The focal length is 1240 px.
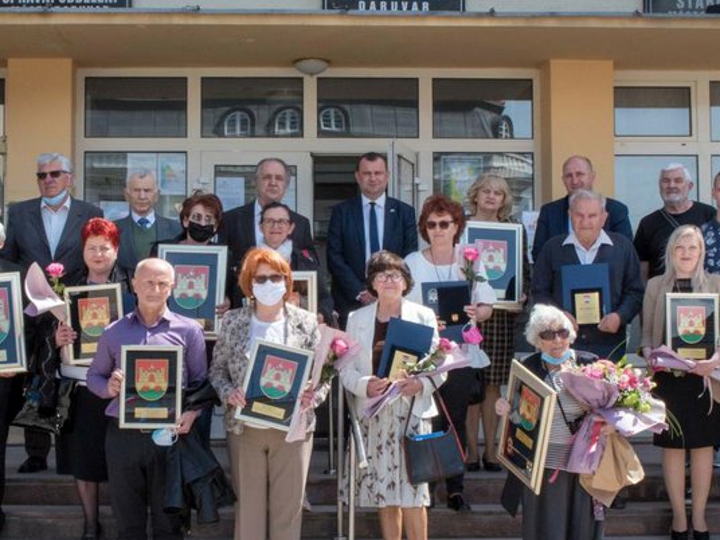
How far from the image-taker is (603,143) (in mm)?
10353

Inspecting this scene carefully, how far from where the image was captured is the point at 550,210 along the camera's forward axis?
8448 mm

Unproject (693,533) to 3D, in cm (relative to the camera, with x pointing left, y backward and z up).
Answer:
(-190, -745, -151)

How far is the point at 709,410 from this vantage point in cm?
744

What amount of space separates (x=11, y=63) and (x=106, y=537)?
428 cm

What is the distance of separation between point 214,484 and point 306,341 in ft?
2.81

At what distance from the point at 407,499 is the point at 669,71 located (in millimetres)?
5585

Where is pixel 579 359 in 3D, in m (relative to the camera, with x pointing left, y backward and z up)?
(-1.20, -7.07, -0.49)

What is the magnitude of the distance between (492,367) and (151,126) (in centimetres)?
389

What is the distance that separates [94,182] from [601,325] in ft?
15.0

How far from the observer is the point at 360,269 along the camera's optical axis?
27.1 feet

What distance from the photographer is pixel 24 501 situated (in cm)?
754

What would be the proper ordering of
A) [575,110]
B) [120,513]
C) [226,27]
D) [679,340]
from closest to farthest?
1. [120,513]
2. [679,340]
3. [226,27]
4. [575,110]

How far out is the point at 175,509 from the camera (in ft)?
20.0

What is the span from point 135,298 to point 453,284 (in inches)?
75.5

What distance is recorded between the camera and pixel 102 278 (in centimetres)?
698

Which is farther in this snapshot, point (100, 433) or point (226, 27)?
point (226, 27)

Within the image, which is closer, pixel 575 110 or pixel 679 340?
pixel 679 340

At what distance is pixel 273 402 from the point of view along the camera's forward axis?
6.12 meters

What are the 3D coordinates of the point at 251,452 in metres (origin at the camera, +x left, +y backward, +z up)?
(0.55, -6.26, -0.92)

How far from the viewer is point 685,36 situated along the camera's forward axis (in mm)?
9455

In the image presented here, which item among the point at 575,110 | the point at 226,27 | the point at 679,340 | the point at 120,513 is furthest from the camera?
the point at 575,110

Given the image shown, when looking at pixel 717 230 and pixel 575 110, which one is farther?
pixel 575 110
